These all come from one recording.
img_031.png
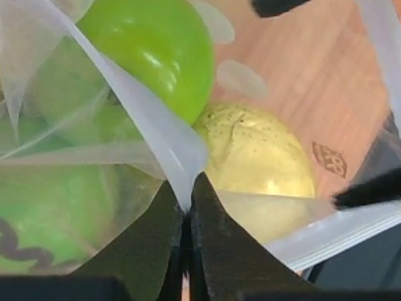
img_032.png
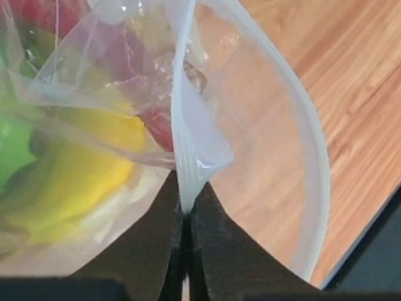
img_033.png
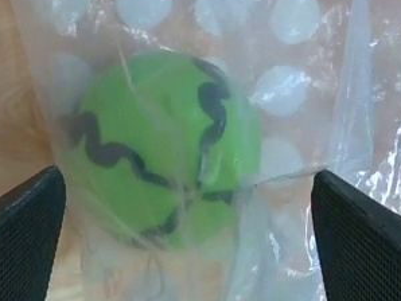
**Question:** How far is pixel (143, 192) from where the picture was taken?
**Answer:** About 22.0cm from the camera.

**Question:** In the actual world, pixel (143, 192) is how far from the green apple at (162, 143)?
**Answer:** approx 2.2cm

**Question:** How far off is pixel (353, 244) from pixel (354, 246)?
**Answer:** 0.1cm

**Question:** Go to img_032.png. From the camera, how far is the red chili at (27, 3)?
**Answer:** Depth: 27.0cm.

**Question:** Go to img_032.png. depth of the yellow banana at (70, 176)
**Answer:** I'd estimate 25.7cm.

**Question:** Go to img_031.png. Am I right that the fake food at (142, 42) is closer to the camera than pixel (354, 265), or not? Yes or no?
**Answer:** yes

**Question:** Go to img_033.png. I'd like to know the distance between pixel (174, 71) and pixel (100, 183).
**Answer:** I get 5.7cm.

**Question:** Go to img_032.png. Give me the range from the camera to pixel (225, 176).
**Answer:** 34.6cm from the camera.

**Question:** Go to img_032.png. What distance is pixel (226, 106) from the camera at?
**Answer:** Looks like 33.9cm.

